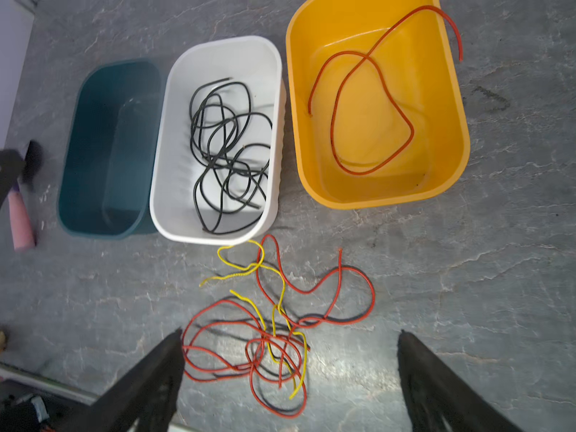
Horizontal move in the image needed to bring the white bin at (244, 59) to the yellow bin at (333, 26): right.
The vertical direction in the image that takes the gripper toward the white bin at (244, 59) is up.
